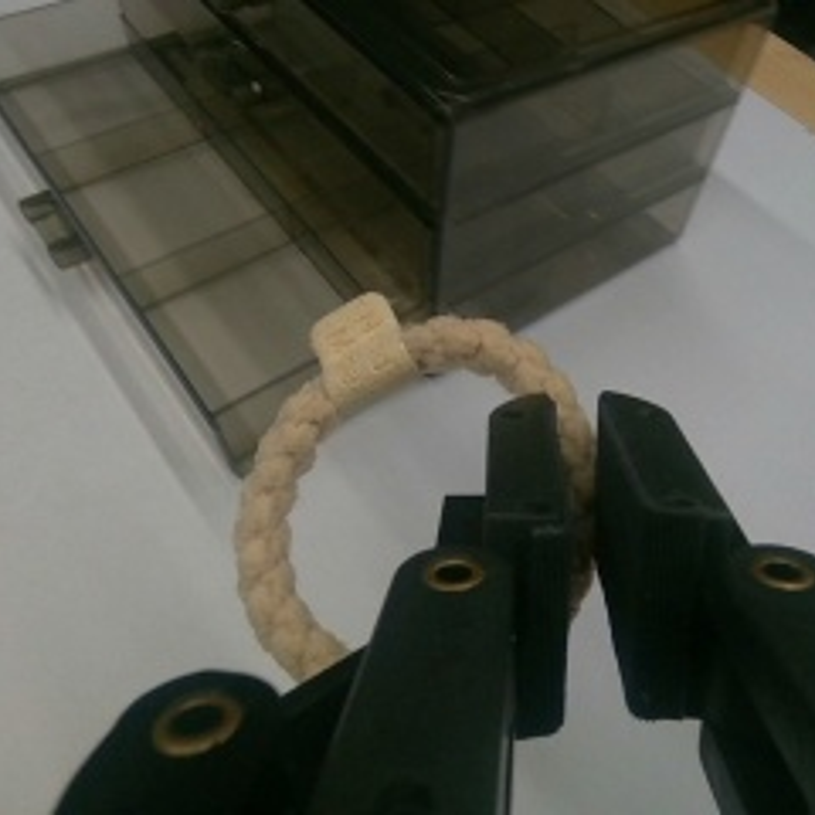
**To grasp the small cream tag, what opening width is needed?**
~1.0 centimeters

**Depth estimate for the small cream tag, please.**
~9.2 centimeters

